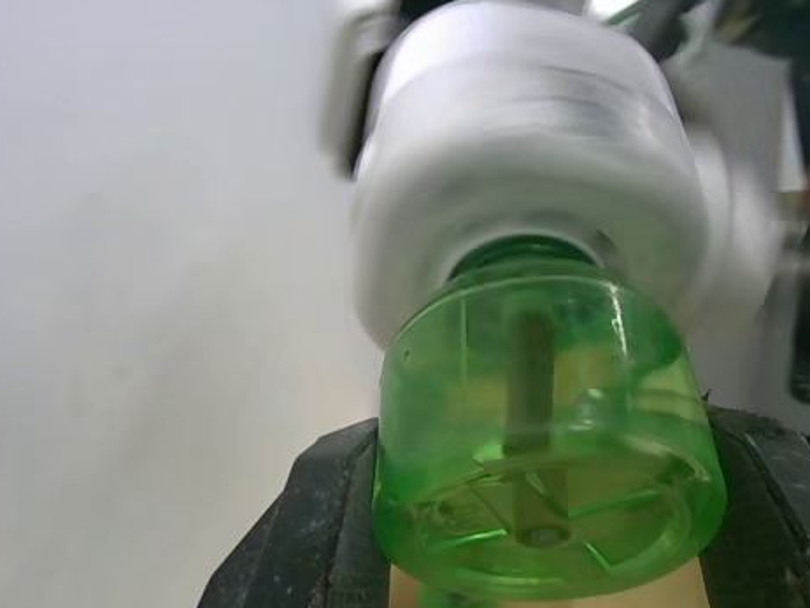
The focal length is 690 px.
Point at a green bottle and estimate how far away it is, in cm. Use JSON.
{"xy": [547, 459], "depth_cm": 7.1}
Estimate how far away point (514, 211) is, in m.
0.090
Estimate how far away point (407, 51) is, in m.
0.108
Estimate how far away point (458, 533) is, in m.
0.080
